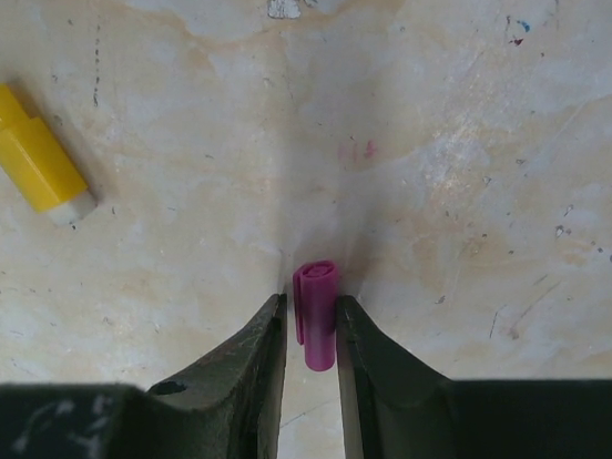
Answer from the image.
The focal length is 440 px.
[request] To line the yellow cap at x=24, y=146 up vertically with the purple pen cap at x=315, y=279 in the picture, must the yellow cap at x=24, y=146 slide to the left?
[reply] no
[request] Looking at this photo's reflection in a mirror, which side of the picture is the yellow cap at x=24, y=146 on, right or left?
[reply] right
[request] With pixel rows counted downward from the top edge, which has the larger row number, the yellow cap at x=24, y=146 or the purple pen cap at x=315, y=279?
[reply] the purple pen cap
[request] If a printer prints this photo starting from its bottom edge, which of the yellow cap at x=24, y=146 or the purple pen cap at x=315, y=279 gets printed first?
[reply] the purple pen cap
